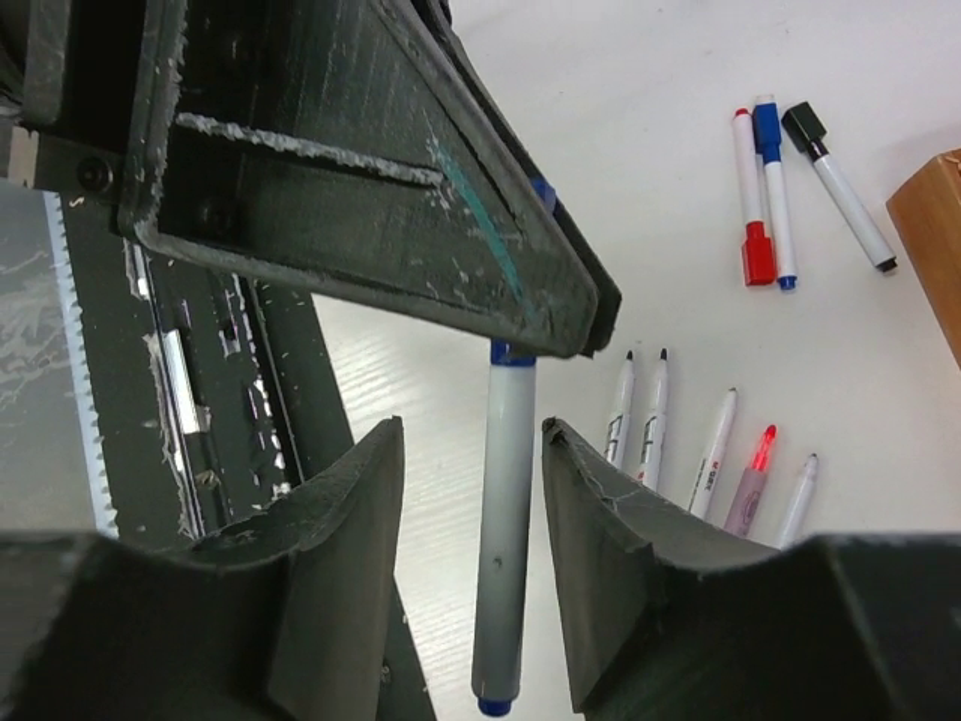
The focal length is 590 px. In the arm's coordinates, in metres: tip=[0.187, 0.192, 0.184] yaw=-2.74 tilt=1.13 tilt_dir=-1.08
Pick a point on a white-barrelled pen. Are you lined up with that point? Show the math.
White-barrelled pen: pixel (655, 421)
Going straight down, the gripper lands at: (532, 466)
Error right in the image ≈ 0.065 m
Error up in the image ≈ 0.022 m
Image right, in the arm's axes = (cos(yaw), sin(yaw)) = (cos(-2.74), sin(-2.74)) = (-0.920, -0.391)
Image up, in the arm's axes = (-sin(yaw), cos(yaw)) = (0.391, -0.920)
Move = error right × image right + error up × image up = 0.065 × (-0.920, -0.391) + 0.022 × (0.391, -0.920) = (-0.051, -0.046) m
New position = tip + move = (0.187, 0.192) + (-0.051, -0.046) = (0.136, 0.146) m
Distance to move = √((-0.051)² + (-0.046)²) = 0.069 m
Lined up (within 0.02 m)? 0.069 ≥ 0.02, so no
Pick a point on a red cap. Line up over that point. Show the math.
Red cap: pixel (759, 248)
Going straight down, the gripper lands at: (532, 466)
Error right in the image ≈ 0.124 m
Error up in the image ≈ 0.113 m
Image right, in the arm's axes = (cos(yaw), sin(yaw)) = (cos(-2.74), sin(-2.74)) = (-0.920, -0.391)
Image up, in the arm's axes = (-sin(yaw), cos(yaw)) = (0.391, -0.920)
Move = error right × image right + error up × image up = 0.124 × (-0.920, -0.391) + 0.113 × (0.391, -0.920) = (-0.070, -0.152) m
New position = tip + move = (0.187, 0.192) + (-0.070, -0.152) = (0.117, 0.040) m
Distance to move = √((-0.070)² + (-0.152)²) = 0.167 m
Lined up to begin with (within 0.02 m)? 0.167 ≥ 0.02, so no
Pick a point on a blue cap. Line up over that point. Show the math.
Blue cap: pixel (766, 111)
Going straight down, the gripper lands at: (532, 466)
Error right in the image ≈ 0.135 m
Error up in the image ≈ 0.193 m
Image right, in the arm's axes = (cos(yaw), sin(yaw)) = (cos(-2.74), sin(-2.74)) = (-0.920, -0.391)
Image up, in the arm's axes = (-sin(yaw), cos(yaw)) = (0.391, -0.920)
Move = error right × image right + error up × image up = 0.135 × (-0.920, -0.391) + 0.193 × (0.391, -0.920) = (-0.049, -0.230) m
New position = tip + move = (0.187, 0.192) + (-0.049, -0.230) = (0.138, -0.038) m
Distance to move = √((-0.049)² + (-0.230)²) = 0.235 m
Lined up to begin with (within 0.02 m)? 0.235 ≥ 0.02, so no
